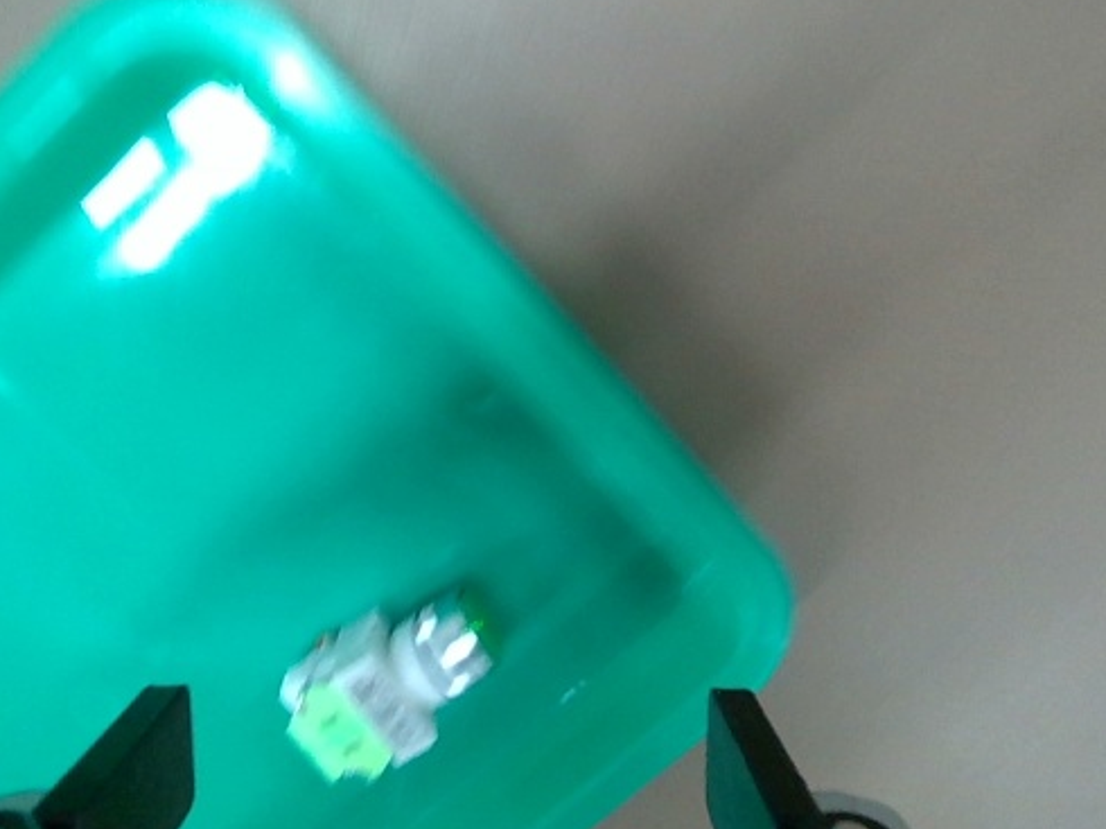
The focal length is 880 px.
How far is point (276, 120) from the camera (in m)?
0.238
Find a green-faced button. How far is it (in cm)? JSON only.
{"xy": [384, 681], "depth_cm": 26.2}
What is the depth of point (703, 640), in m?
0.275
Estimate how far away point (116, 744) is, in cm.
12.7
